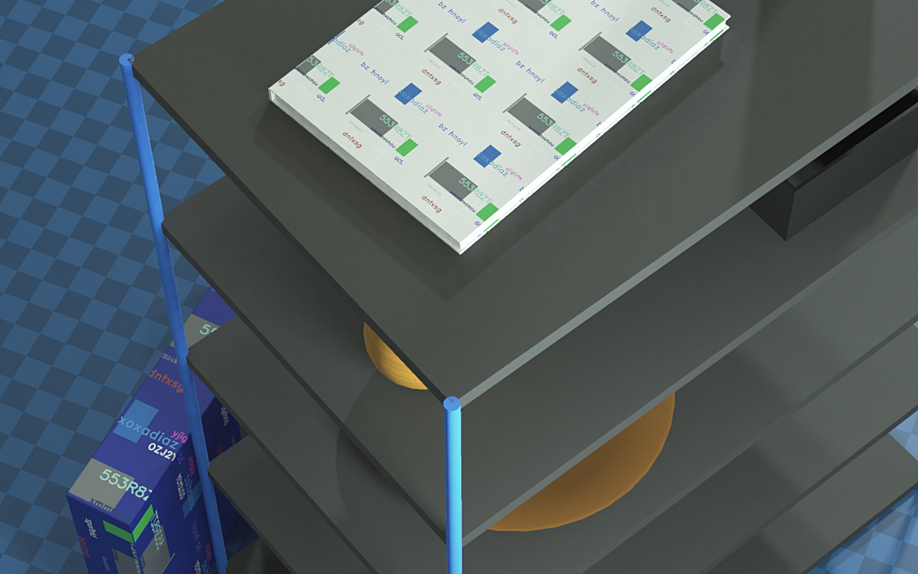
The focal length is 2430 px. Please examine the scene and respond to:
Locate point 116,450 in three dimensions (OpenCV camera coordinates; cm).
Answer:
(-24.1, 11.5, 171.3)

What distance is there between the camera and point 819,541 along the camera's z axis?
1.883m

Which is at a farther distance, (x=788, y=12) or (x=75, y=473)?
(x=75, y=473)

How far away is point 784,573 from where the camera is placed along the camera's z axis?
1.868 meters

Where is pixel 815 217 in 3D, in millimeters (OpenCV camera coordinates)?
(217, -43, 1480)

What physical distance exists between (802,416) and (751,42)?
472 mm

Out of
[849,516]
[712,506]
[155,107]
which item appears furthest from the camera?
[155,107]

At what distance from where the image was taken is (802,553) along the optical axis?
1.877 meters

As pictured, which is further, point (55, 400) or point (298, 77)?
point (55, 400)

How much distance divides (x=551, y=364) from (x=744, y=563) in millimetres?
503

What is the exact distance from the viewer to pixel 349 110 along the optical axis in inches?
52.11

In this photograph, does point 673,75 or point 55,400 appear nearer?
point 673,75

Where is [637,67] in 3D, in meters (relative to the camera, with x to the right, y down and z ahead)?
(0.098, -0.121, 1.339)

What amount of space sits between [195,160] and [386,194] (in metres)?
0.819

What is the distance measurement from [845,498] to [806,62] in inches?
24.83

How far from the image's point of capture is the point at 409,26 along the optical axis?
1356mm

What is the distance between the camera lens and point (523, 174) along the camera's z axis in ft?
4.263

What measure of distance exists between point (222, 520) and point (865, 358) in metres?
0.529

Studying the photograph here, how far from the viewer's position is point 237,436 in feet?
5.957

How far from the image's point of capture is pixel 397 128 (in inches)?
51.83

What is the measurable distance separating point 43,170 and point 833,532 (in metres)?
0.740

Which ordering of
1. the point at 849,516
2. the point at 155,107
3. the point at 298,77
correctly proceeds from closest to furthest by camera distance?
1. the point at 298,77
2. the point at 849,516
3. the point at 155,107

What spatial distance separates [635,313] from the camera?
144.7 cm
